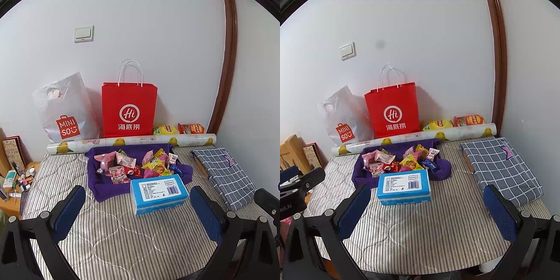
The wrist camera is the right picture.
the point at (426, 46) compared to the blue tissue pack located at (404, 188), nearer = the blue tissue pack located at (404, 188)
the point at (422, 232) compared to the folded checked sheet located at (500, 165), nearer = the point at (422, 232)
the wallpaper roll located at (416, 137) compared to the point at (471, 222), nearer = the point at (471, 222)
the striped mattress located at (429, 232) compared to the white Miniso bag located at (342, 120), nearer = the striped mattress
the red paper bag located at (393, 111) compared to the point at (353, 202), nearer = the point at (353, 202)
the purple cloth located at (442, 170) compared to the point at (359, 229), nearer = the point at (359, 229)
